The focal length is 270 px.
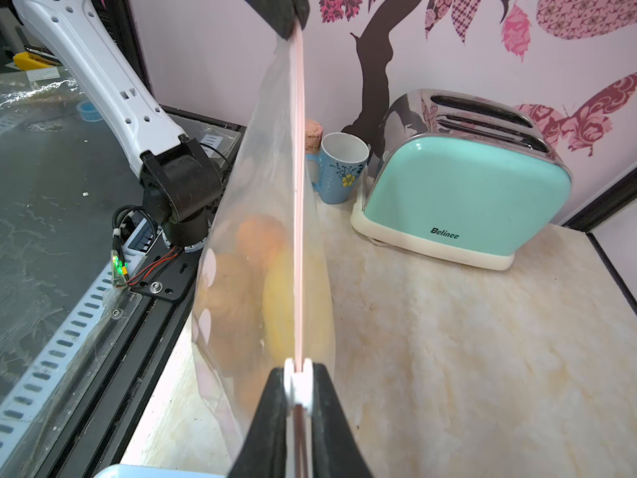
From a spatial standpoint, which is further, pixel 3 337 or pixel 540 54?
pixel 540 54

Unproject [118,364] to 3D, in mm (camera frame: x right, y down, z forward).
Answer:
(-232, 135, 296)

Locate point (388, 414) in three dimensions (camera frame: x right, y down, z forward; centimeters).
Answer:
(8.1, 19.0, 32.5)

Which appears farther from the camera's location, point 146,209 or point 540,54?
point 540,54

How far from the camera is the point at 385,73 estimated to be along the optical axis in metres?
0.497

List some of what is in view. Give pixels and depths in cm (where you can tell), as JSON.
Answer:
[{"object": "blue mug", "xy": [336, 166], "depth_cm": 43.3}, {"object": "white slider", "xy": [299, 385], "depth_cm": 8.4}, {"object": "pink zip strip", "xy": [299, 206]}]

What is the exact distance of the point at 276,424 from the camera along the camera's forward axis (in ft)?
0.226

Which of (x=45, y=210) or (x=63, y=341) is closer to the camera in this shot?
(x=63, y=341)

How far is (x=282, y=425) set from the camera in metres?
0.071

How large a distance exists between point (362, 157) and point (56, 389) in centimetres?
48.7

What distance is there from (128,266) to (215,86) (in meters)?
0.401

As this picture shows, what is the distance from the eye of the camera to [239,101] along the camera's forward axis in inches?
22.60

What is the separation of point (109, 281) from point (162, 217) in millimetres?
131

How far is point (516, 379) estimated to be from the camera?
0.384 metres

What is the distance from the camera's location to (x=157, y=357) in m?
0.305

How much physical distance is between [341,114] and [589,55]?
1.291 ft

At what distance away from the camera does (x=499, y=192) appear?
37.7 cm

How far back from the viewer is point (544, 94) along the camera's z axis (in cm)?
48.6
